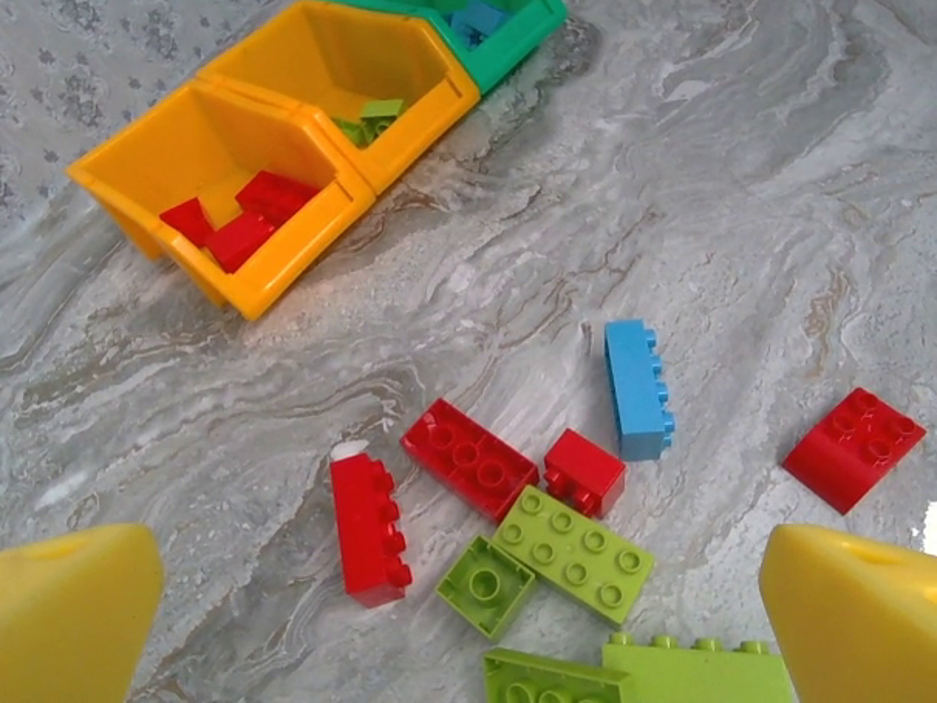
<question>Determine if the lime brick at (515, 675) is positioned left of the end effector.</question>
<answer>no</answer>
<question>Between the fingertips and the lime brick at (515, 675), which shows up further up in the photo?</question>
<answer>the fingertips</answer>
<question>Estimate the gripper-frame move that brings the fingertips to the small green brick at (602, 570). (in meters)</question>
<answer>right 0.061 m, down 0.128 m and forward 0.118 m</answer>
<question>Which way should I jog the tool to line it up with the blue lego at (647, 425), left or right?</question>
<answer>right</answer>
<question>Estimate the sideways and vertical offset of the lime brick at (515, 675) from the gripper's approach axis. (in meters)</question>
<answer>right 0.024 m and down 0.155 m</answer>
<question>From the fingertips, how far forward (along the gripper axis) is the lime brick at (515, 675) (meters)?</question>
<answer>~0.089 m</answer>
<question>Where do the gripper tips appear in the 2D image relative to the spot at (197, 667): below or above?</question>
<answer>above</answer>
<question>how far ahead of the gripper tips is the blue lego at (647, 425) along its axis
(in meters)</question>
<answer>~0.162 m</answer>
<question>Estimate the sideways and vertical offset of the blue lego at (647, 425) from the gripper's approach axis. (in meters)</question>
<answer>right 0.086 m and down 0.084 m</answer>
